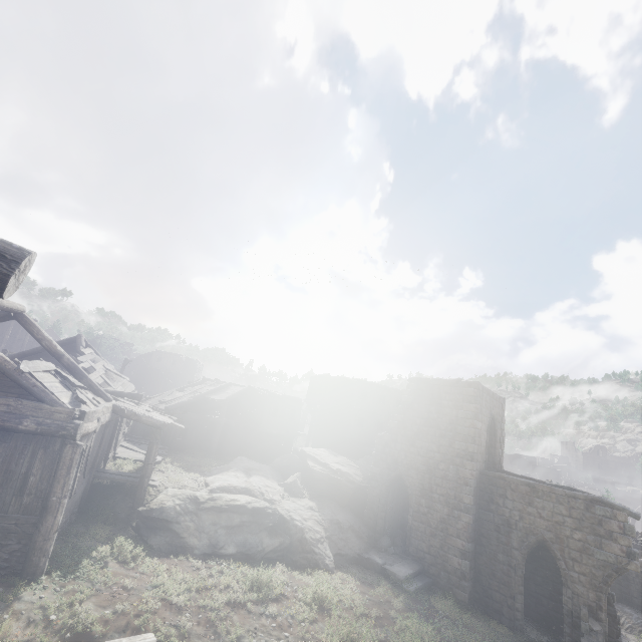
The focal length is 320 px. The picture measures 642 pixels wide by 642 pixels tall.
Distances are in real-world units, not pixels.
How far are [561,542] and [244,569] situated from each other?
45.6 ft

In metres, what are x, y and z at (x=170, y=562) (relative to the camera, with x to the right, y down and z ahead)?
(-5.44, 8.69, 11.56)

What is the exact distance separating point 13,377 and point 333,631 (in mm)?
12441

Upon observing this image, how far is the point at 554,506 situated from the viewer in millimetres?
14977

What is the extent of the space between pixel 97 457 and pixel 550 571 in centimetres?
2274

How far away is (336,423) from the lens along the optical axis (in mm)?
33750

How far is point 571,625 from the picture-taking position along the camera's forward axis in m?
13.4

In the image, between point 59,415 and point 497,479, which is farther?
point 497,479

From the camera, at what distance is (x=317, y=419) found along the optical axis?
36.5m

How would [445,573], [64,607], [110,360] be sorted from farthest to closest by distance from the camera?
[110,360] → [445,573] → [64,607]

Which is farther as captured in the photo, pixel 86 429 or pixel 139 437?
pixel 139 437

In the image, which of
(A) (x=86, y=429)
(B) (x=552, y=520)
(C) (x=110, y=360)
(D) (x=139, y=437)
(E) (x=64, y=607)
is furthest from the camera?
(C) (x=110, y=360)

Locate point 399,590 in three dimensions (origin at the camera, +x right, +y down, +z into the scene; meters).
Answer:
(3.56, 12.17, 14.51)

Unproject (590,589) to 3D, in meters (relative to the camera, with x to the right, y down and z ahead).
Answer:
(11.26, 11.21, 13.41)

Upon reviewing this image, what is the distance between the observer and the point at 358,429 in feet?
106

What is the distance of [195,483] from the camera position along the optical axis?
55.9 feet

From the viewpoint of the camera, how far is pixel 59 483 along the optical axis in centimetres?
911

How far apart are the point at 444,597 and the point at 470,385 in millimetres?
10239

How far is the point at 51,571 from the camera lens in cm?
895

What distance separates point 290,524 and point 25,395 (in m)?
12.1

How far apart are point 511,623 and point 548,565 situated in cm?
399

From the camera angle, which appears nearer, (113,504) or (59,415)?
(59,415)

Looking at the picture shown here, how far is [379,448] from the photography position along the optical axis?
2030 cm
